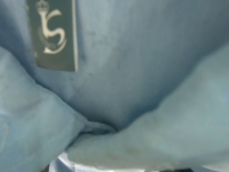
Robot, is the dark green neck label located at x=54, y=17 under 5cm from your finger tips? No.
